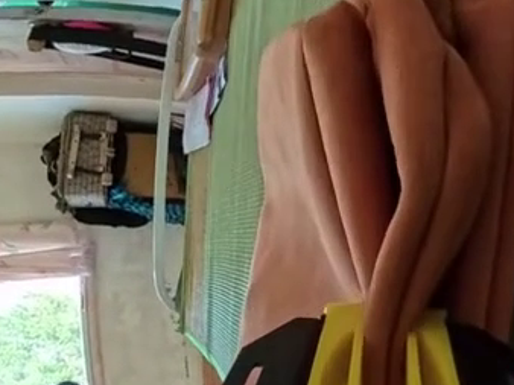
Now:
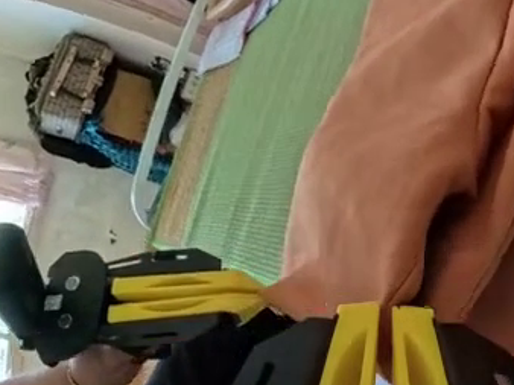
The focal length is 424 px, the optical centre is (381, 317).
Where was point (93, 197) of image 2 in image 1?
[138, 253]
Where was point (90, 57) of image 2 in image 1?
[95, 131]
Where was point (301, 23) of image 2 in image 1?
[244, 116]
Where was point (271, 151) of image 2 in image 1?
[244, 272]
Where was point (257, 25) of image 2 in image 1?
[215, 107]
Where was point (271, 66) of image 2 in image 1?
[231, 164]
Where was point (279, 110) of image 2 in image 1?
[242, 224]
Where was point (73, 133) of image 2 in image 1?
[102, 202]
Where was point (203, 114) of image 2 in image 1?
[195, 197]
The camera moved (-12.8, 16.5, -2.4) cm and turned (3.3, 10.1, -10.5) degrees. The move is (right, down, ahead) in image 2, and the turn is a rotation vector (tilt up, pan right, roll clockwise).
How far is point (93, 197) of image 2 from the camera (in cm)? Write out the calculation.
Same point in image 1: (138, 253)
Lens distortion: too large to triangulate
Depth ≈ 251.3 cm
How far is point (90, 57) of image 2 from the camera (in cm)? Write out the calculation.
Same point in image 1: (95, 131)
Lens distortion: too large to triangulate
Depth ≈ 168.1 cm
